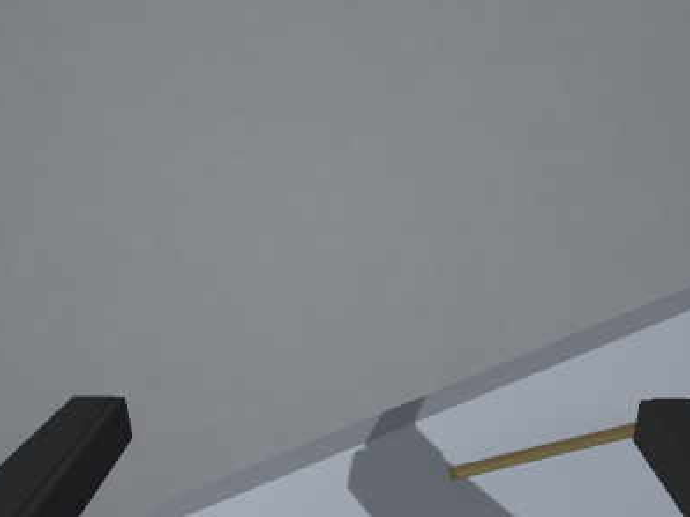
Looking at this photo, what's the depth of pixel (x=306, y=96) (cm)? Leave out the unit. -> 112.2
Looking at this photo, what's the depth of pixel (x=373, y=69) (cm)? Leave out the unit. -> 111.2
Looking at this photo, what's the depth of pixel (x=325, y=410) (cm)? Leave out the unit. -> 113.4
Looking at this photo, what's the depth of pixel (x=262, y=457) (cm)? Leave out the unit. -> 114.5
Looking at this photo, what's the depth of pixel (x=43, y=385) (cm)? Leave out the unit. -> 117.1
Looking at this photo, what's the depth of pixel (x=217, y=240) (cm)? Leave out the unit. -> 114.0
